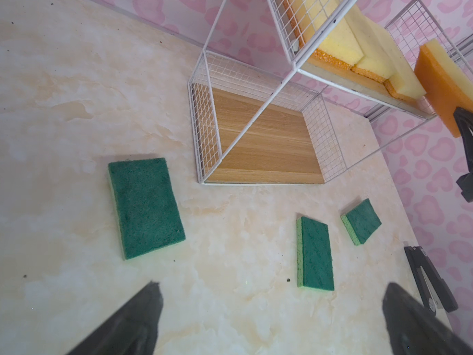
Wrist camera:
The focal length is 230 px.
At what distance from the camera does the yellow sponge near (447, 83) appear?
around 0.300m
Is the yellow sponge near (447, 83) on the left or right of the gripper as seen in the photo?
right
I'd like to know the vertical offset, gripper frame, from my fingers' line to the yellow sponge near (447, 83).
up by 0.041m
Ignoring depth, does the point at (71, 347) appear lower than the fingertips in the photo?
yes
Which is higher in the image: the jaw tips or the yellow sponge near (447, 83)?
the yellow sponge near (447, 83)
